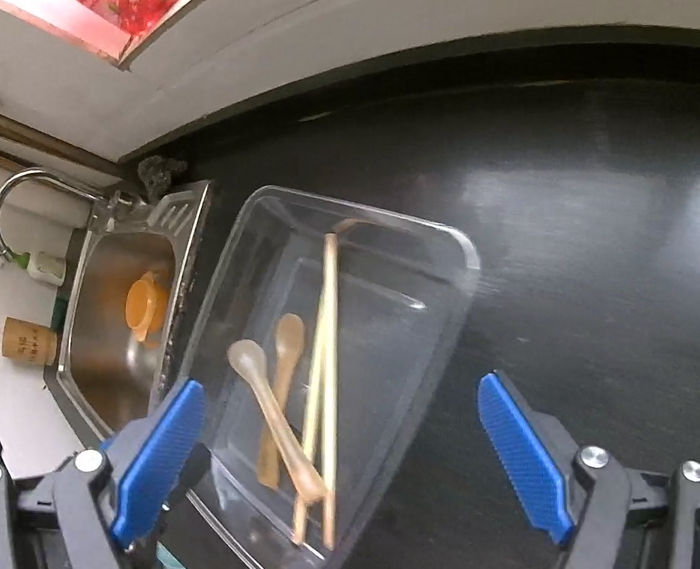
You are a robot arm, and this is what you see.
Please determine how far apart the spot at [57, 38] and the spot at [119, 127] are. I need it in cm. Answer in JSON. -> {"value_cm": 21.6}
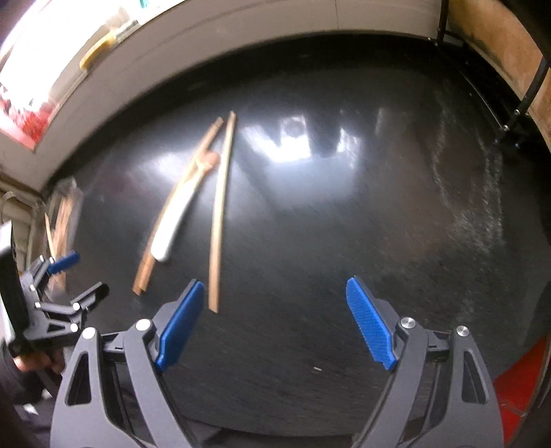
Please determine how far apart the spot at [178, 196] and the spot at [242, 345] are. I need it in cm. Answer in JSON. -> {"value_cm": 17.0}
